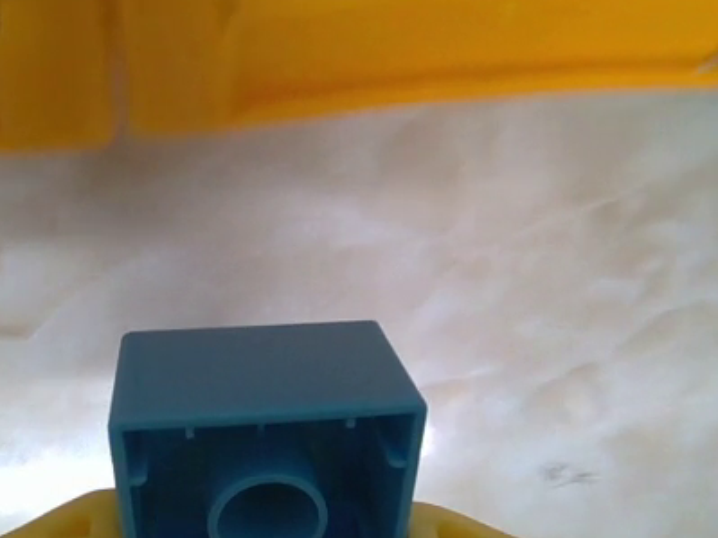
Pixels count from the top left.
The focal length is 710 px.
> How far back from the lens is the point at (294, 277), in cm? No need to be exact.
15 centimetres.
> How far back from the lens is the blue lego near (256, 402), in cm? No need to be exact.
7 centimetres.
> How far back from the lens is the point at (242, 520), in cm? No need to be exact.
8 centimetres.
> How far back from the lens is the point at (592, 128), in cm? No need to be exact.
17 centimetres.
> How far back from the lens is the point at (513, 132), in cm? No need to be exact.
16 centimetres.
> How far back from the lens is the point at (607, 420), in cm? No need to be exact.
19 centimetres.
